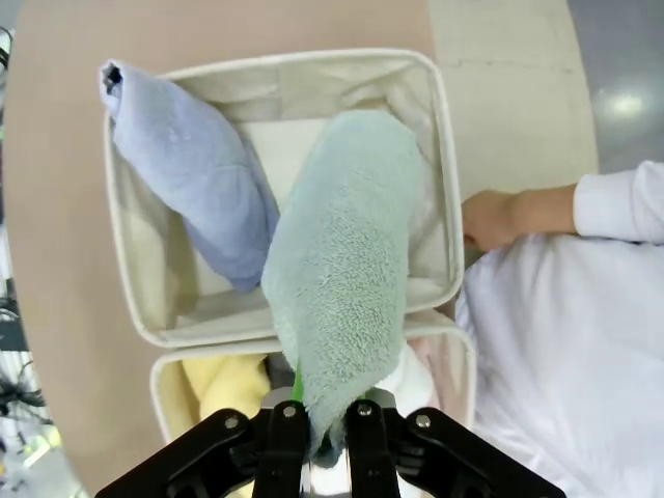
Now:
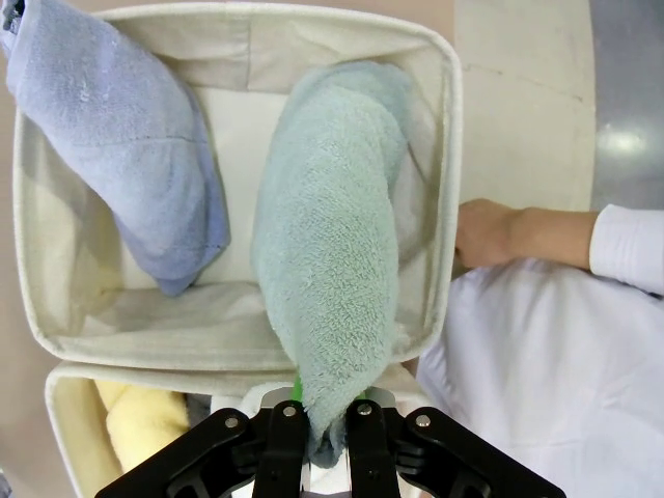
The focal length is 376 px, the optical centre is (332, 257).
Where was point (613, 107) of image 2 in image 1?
[602, 73]
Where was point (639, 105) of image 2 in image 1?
[627, 65]
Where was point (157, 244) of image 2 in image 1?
[232, 248]
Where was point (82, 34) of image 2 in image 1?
[161, 93]
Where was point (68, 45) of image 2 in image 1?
[155, 101]
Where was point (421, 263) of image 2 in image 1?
[441, 229]
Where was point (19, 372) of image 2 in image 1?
[103, 392]
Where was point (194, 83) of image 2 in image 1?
[237, 120]
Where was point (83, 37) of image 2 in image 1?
[162, 95]
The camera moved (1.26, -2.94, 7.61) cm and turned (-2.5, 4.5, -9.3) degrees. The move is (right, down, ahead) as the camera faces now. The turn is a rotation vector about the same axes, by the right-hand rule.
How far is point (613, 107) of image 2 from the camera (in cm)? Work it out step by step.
Same point in image 1: (602, 73)
Lens distortion: too large to triangulate
Estimated depth ≈ 126.5 cm
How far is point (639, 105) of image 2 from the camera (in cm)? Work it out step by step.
Same point in image 1: (627, 65)
Lens distortion: too large to triangulate
Estimated depth ≈ 128.3 cm
